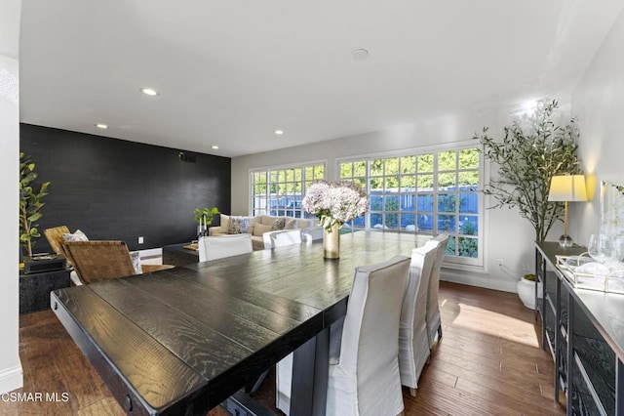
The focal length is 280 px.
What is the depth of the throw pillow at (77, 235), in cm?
272.1
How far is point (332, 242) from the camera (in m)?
1.96
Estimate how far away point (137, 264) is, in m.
2.75
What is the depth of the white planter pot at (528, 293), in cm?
302.1
